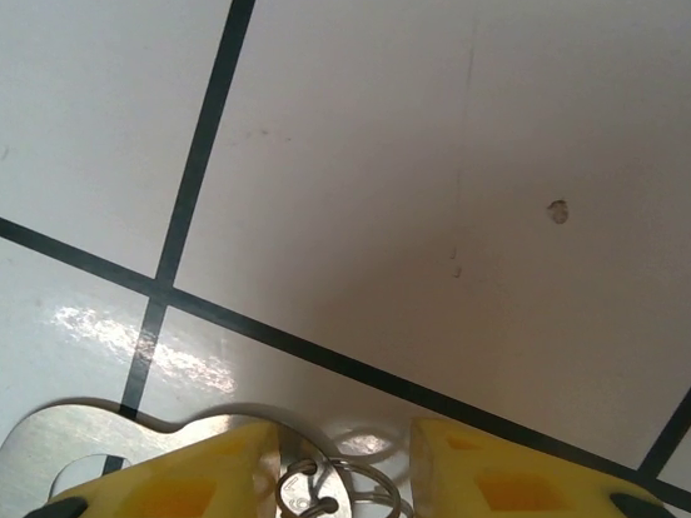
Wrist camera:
Prompt: How far away from the viewer does the spot at pixel (210, 501) sit (centimetres)? A rough figure will do. Spell it out.
Response: Six centimetres.

Prompt: Depth of the spot at pixel (35, 413) from the viewer (centimetres)? A rough figure will do. Spell it out.
Response: Eleven centimetres.

Prompt: How far back from the lens is the spot at pixel (223, 69) (centimetres)? A rough figure will do. Spell it out.
Response: Nine centimetres.

Prompt: depth from camera for the spot at pixel (234, 30)
Answer in centimetres. A rough figure will do. Spell it out.
Response: Eight centimetres.

